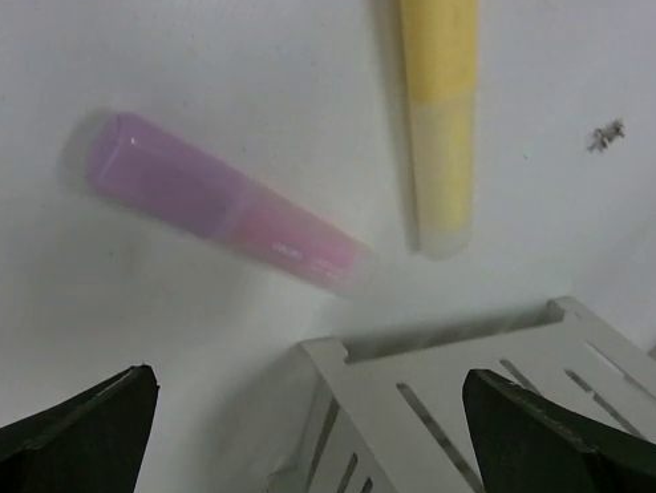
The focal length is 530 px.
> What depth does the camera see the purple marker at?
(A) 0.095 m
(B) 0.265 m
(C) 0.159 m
C
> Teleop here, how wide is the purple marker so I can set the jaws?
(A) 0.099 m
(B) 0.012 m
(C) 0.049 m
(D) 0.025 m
D
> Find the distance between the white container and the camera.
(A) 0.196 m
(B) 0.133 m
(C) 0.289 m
A
